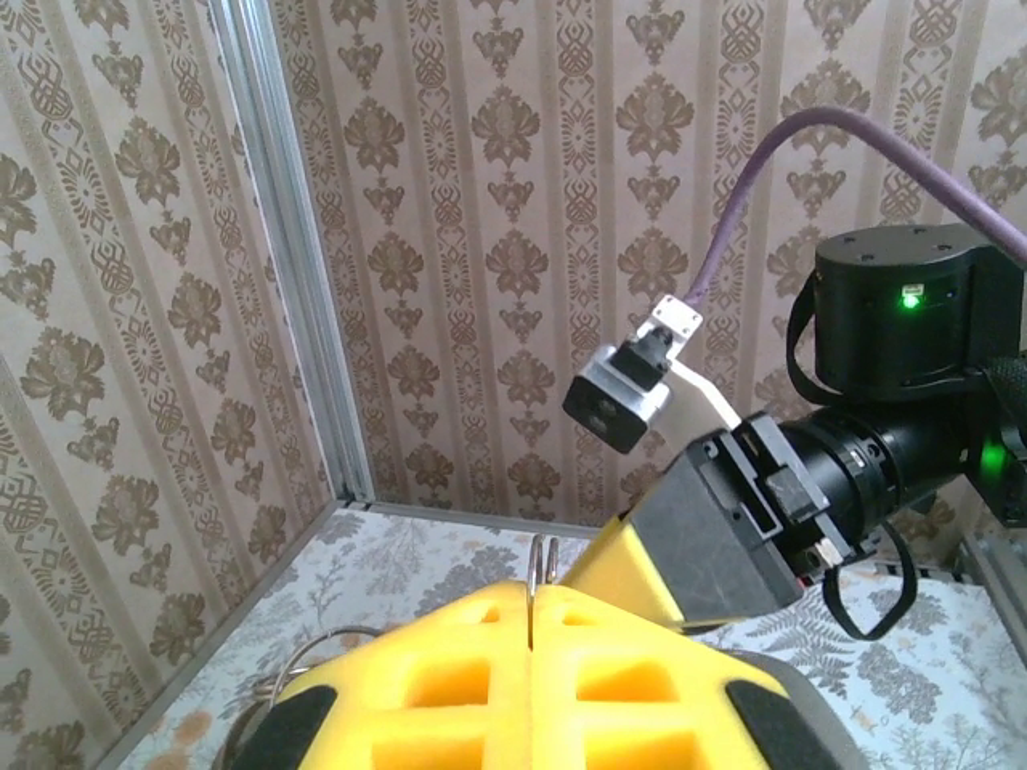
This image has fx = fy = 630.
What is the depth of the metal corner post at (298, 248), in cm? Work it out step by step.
Physical size ≈ 5.1 cm
Edges: (274, 254), (319, 244)
Size in pixels = sqrt((319 - 274)^2 + (254 - 244)^2) = 46 px
Depth = focal length * physical size / size in pixels = 630 * 5.1 / 46 = 69.8 cm
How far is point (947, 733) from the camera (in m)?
0.469
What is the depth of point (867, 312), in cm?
23.4
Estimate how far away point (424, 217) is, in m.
0.664
